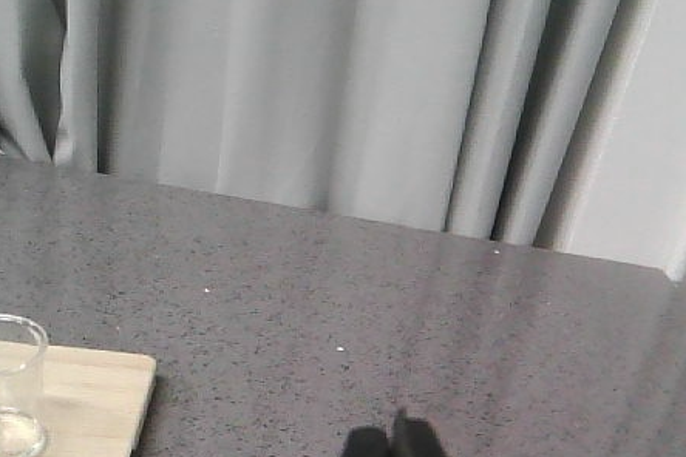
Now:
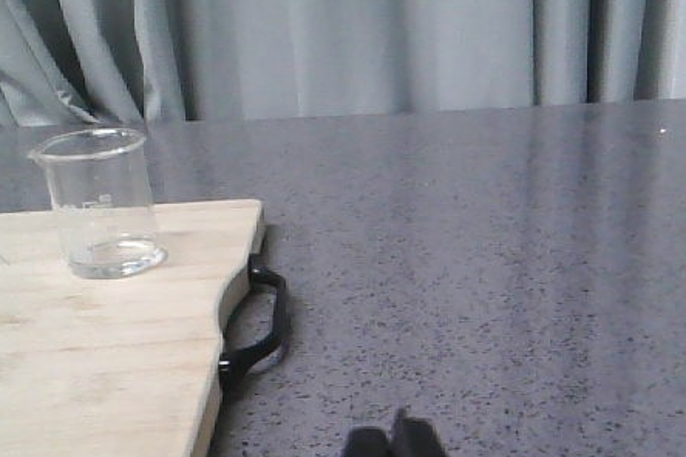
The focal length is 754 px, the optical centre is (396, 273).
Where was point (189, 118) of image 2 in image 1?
[100, 169]
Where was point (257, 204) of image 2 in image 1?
[151, 365]
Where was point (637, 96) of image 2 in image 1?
[536, 242]
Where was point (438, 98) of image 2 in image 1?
[355, 200]
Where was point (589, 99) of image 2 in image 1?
[495, 230]
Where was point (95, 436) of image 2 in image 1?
out of view
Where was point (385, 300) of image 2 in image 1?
out of view
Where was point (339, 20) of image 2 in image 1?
[273, 113]
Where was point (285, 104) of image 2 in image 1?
[203, 174]
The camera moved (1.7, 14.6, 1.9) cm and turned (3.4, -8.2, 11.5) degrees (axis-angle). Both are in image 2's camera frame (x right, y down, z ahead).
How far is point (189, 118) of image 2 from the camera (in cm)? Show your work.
In image 1: (100, 169)
Lens distortion: small
Corrected for the turn = (100, 169) rotated by (-3.4, 8.2, -11.5) degrees = (210, 265)
Shift in y = 265 − 118 = 147 px
Pixels from centre = 265 − 273 = -8 px
Depth = (focal length × move down − pixels from centre × move ahead) / shift = (754 × 14.6 − (-8) × 1.9) / 147 = (11008.4 − (-15.2)) / 147 = 11023.6 / 147 = 75.0 cm
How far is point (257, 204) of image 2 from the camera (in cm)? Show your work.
In image 1: (151, 365)
Lens distortion: small
Corrected for the turn = (151, 365) rotated by (-3.4, 8.2, -11.5) degrees = (290, 442)
Shift in y = 442 − 204 = 238 px
Pixels from centre = 442 − 273 = 169 px
Depth = (focal length × move down − pixels from centre × move ahead) / shift = (754 × 14.6 − 169 × 1.9) / 238 = (11008.4 − 321.1) / 238 = 10687.3 / 238 = 44.9 cm
